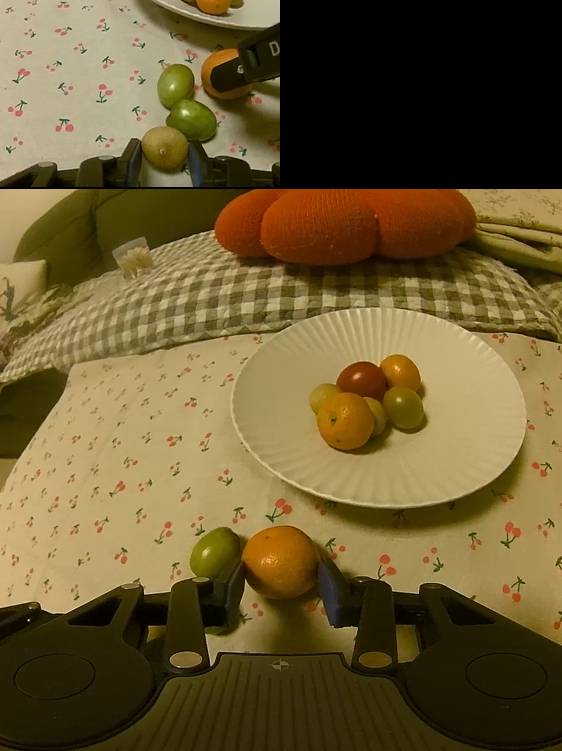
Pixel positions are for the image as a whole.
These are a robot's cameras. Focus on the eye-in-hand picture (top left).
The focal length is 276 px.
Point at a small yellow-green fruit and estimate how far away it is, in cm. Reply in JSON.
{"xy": [164, 152], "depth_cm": 14.3}
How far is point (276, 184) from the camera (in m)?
0.088
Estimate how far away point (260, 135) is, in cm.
19.5
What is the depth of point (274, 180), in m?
0.090
